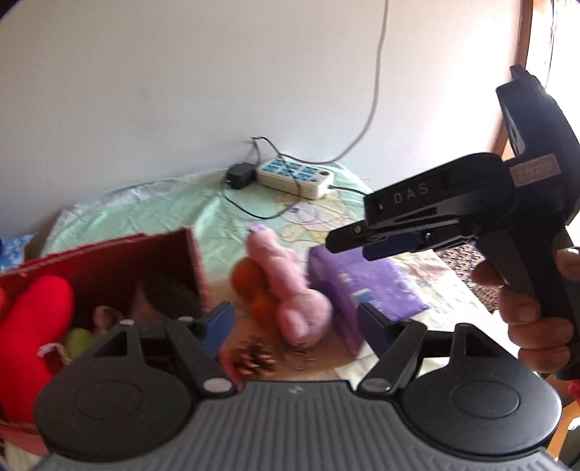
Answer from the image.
For this image, determine the depth of the spot at pixel (335,344). Measure in cm.
=> 30.7cm
For this image, determine the depth of the spot at pixel (112,284). Measure in cm.
=> 24.7cm
For this image, determine the depth of the spot at pixel (298,291). Measure in cm.
=> 28.4cm
For this image, determine the depth of the spot at pixel (470,78). Measure in cm.
=> 71.9cm
